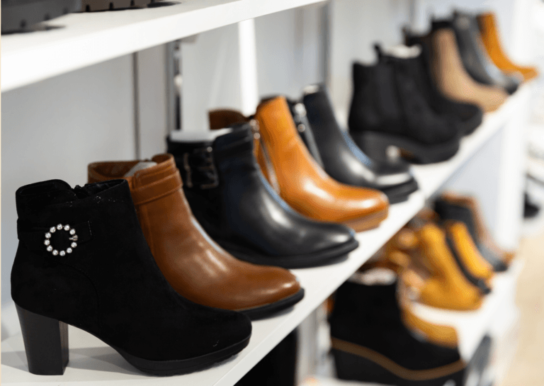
Input: Is pixel (x=316, y=98) set back farther from the camera than the brown leather ankle boot at (x=195, y=246)? (Y/N)
Output: Y
Input: Say the depth of the black suede ankle boot at (x=105, y=286). Measure in m. Leave out the unit.
Output: 0.956
Input: Pixel (x=334, y=255) nearer to the lens than the pearl embellished buckle at (x=65, y=229)? (Y/N)
Output: N
Input: Judge whether pixel (x=241, y=301) lies more than 1.5 metres away from the camera. (Y/N)
Output: N
